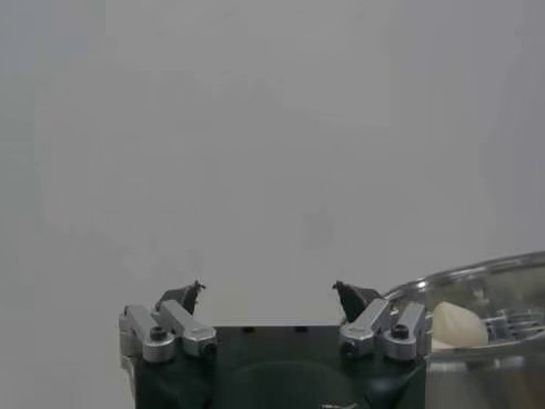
the bun @ (455, 323) depth value (centimetres): 44.2
the spot at (431, 223) depth value (centimetres): 67.7
the spot at (42, 143) depth value (centimetres): 60.1
the spot at (0, 171) depth value (centimetres): 58.8
the spot at (51, 68) depth value (centimetres): 60.8
the spot at (99, 246) depth value (centimetres): 60.7
the spot at (225, 68) depth (from camera) (centimetres): 65.5
